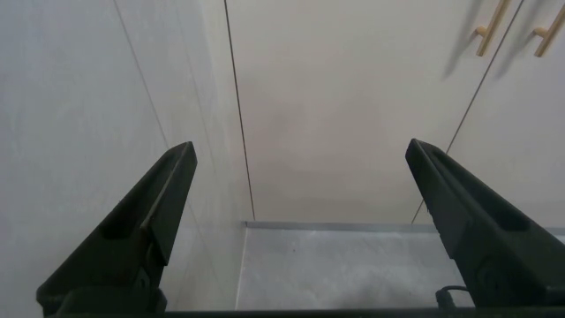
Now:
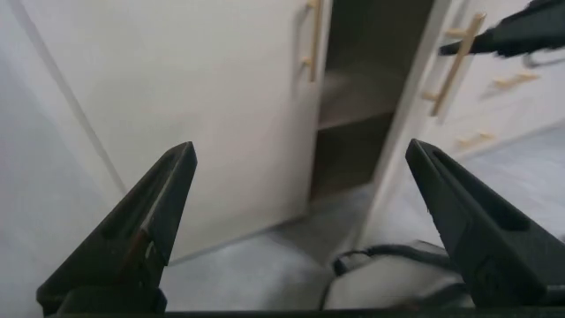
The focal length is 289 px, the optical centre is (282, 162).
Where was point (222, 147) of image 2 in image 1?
[348, 113]
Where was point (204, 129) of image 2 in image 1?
[337, 87]
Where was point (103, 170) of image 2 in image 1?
[234, 102]
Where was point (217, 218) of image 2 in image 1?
[317, 193]
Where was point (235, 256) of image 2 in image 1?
[319, 243]
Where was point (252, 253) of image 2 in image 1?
[337, 247]
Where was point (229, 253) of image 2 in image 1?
[314, 237]
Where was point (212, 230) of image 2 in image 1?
[308, 203]
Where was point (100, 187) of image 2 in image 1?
[226, 120]
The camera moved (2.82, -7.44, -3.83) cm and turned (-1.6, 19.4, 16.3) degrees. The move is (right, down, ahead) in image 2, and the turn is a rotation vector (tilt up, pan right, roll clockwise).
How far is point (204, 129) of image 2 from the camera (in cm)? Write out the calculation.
In image 1: (337, 87)
Lens distortion: small
With the camera's turn undone = (337, 87) rotated by (1.6, -19.4, -16.3) degrees = (215, 79)
Disparity in y = 79 - 129 = -50 px
Pixels from centre = 79 - 162 = -83 px
Depth = (focal length × move down - pixels from centre × move ahead) / disparity = (289 × (-7.44) - (-83) × (-3.83)) / (-50) = (-2150.16 - 317.89) / (-50) = -2468.05 / (-50) = 49.4 cm
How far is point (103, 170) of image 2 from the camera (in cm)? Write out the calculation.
In image 1: (234, 102)
Lens distortion: small
With the camera's turn undone = (234, 102) rotated by (1.6, -19.4, -16.3) degrees = (104, 118)
Disparity in y = 118 - 170 = -52 px
Pixels from centre = 118 - 162 = -44 px
Depth = (focal length × move down - pixels from centre × move ahead) / disparity = (289 × (-7.44) - (-44) × (-3.83)) / (-52) = (-2150.16 - 168.52) / (-52) = -2318.68 / (-52) = 44.6 cm
